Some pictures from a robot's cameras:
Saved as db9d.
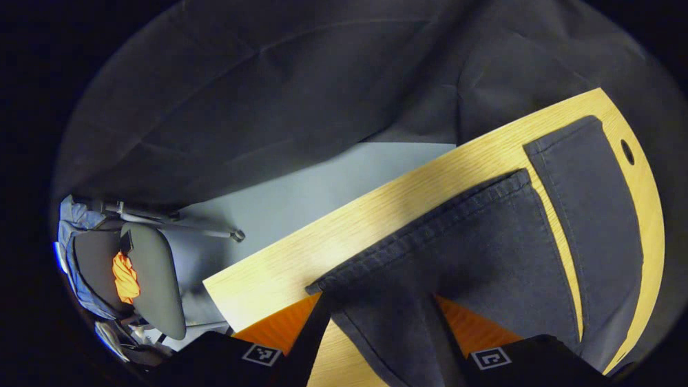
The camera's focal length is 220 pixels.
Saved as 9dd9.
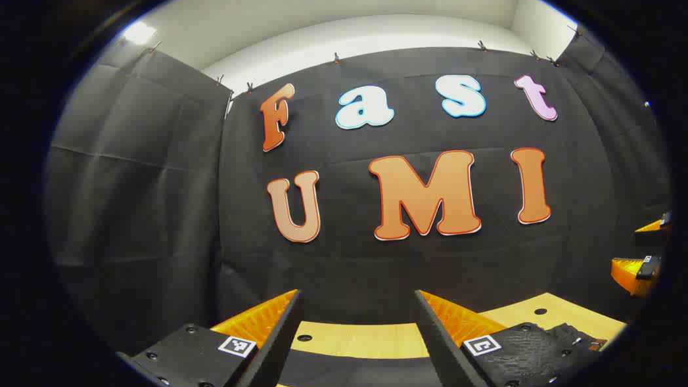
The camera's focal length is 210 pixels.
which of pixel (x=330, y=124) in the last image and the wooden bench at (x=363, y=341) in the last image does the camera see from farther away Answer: pixel (x=330, y=124) in the last image
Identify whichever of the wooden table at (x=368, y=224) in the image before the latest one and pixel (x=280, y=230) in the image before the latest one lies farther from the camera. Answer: pixel (x=280, y=230) in the image before the latest one
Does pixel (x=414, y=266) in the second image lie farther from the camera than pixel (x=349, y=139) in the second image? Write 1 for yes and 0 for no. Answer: 0
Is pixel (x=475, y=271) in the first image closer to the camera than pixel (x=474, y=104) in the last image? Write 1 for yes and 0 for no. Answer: 1
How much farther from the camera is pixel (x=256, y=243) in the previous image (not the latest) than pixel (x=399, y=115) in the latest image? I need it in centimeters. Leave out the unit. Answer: 31.5
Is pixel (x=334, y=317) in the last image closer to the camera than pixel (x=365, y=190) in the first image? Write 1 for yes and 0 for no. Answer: 1
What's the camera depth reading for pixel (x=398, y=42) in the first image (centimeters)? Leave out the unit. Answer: 40.7
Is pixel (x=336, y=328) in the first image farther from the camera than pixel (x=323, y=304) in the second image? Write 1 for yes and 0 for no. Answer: 0
